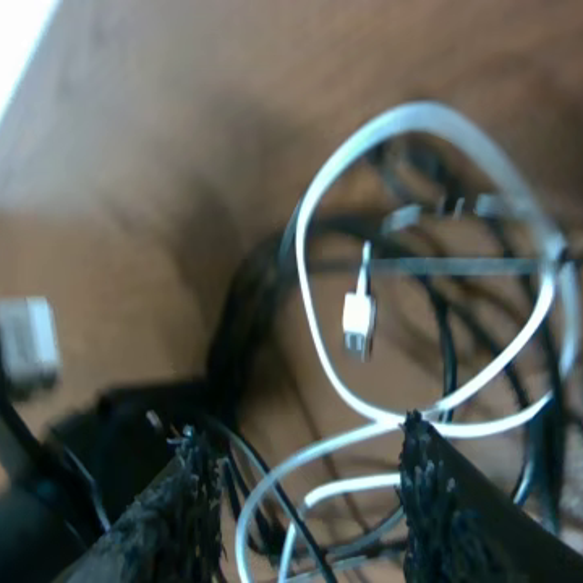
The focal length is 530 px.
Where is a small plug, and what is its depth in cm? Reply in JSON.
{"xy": [358, 305], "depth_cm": 23.3}
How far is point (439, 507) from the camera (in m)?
0.07
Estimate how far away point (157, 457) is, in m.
0.23
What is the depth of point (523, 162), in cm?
17.9
